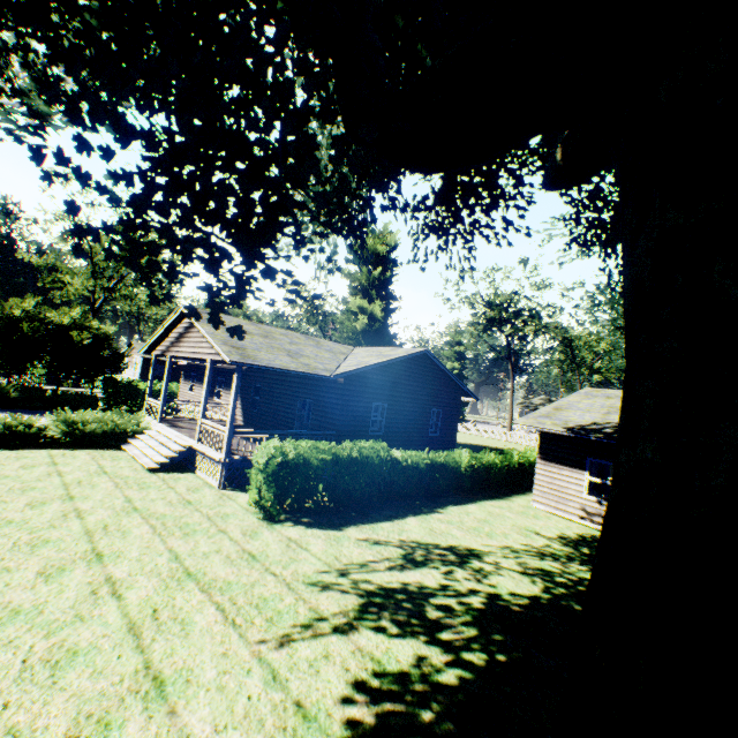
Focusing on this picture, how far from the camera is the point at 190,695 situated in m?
4.69

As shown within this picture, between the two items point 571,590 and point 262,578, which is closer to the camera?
point 262,578

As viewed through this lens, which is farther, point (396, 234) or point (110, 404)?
point (396, 234)

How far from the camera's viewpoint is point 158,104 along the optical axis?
7348mm

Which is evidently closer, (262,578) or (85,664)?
(85,664)

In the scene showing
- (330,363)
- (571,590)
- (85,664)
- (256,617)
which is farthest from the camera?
(330,363)

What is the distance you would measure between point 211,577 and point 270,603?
1480 mm

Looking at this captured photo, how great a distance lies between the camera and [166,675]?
16.3ft

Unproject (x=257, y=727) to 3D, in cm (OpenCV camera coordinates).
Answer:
(-133, 427, 440)

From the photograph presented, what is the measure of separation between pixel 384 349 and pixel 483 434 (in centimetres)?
3272

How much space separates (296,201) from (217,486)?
10691 mm

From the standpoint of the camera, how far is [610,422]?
14.7m

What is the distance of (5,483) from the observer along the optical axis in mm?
10773

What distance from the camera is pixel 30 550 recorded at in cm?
748

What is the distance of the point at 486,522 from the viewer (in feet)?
43.5

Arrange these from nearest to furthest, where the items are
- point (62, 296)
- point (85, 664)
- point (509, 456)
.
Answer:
point (85, 664), point (509, 456), point (62, 296)

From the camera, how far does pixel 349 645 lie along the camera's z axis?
602cm

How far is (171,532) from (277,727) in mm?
6062

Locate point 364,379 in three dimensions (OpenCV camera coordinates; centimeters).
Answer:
(-19, 52, 1753)

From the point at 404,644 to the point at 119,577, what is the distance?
5429mm

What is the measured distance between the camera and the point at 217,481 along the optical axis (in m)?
13.2

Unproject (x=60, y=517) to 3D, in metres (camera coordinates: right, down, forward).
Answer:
(-7.63, 3.67, 9.13)

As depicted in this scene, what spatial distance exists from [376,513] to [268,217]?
11.1m
